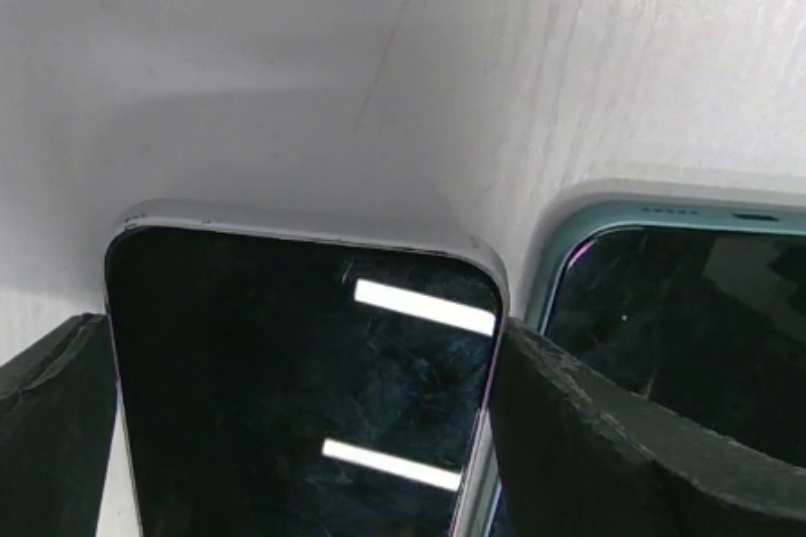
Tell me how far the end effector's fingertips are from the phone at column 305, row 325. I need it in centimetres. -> 0.4 centimetres.
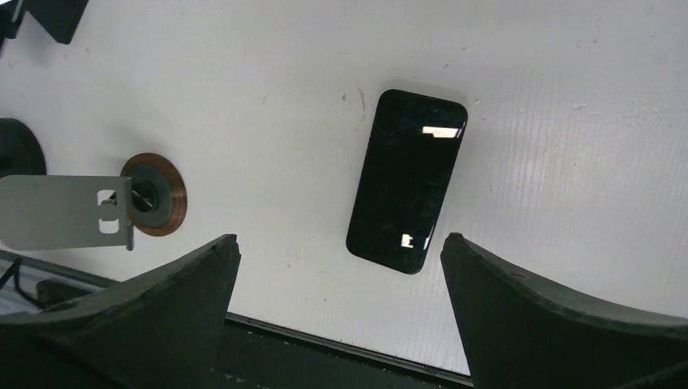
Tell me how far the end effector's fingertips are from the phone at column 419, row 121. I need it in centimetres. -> 16.4 centimetres.
